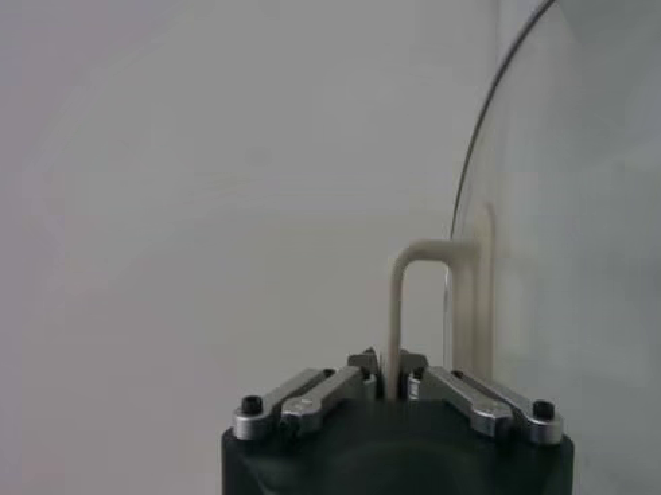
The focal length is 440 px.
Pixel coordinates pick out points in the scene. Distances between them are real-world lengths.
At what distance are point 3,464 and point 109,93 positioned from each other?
51.8cm

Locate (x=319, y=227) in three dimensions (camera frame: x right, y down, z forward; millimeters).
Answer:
(-13, -25, 586)

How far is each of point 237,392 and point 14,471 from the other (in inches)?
12.67

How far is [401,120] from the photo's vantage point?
0.572 m

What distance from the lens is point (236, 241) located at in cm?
59.7

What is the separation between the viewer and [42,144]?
0.622m

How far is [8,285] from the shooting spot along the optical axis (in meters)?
0.625

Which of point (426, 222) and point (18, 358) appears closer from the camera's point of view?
point (426, 222)

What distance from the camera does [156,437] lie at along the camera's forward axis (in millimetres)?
614

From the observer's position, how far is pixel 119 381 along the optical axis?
61.7 cm

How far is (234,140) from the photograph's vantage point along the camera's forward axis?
0.596 metres

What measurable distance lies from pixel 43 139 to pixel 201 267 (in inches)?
10.71

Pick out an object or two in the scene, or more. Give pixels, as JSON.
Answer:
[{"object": "glass cover", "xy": [637, 256]}]

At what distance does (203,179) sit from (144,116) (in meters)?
0.117

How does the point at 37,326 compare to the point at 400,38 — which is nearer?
the point at 400,38

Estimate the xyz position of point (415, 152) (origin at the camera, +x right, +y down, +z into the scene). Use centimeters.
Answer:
(11.1, -12.3, 57.0)

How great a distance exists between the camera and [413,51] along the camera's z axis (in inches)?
22.39
